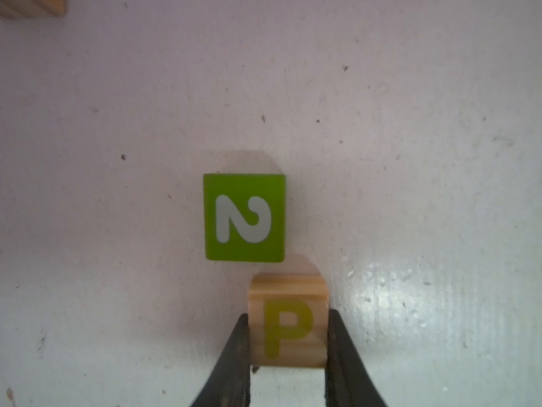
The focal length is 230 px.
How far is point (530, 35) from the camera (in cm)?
8.1
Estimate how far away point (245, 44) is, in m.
0.088
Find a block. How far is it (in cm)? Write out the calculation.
Location: (288, 298)
Edge pixels: (248, 319), (327, 321)
Apparent size = √((327 - 248)² + (321 - 319)²) = 79 px
Physical size ≈ 2.9 cm
Distance from the camera = focal length × physical size / apparent size = 230 × 2.9 / 79 = 8.4 cm
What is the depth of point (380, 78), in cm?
8.6
